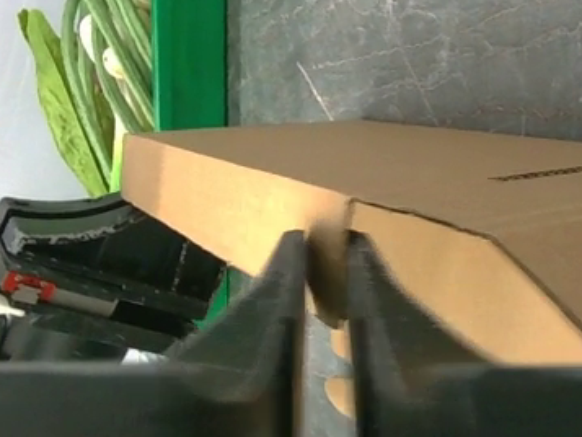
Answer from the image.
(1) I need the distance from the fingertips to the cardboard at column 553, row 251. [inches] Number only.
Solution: 2.1
